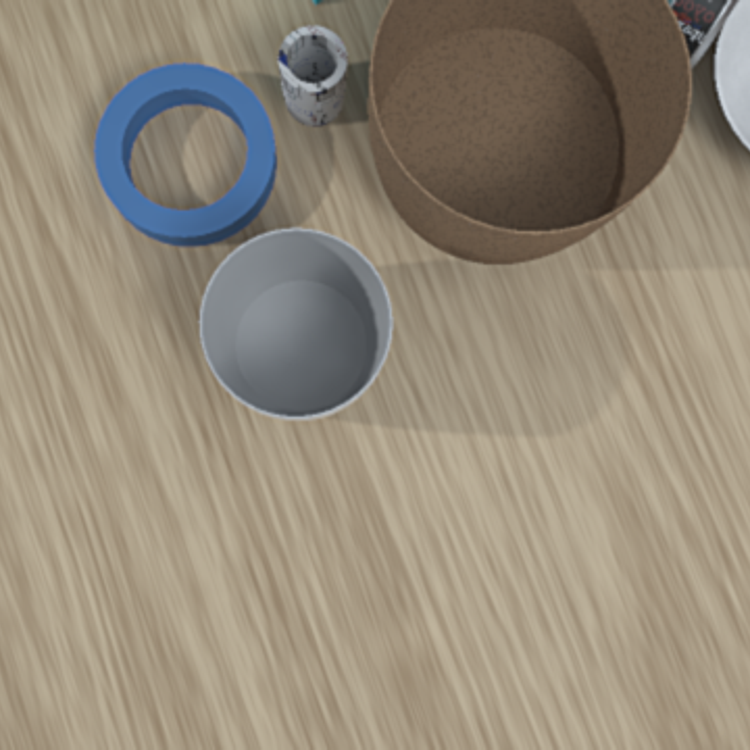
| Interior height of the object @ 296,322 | 0.08 m |
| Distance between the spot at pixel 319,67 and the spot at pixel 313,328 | 0.16 m |
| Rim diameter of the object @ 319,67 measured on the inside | 0.03 m |
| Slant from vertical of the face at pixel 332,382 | 90° |
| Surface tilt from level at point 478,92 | 0° |
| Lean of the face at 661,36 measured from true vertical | 1° |
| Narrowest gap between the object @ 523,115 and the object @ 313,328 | 0.04 m |
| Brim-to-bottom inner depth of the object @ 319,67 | 0.05 m |
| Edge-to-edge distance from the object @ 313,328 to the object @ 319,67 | 0.09 m |
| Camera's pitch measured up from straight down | 7° |
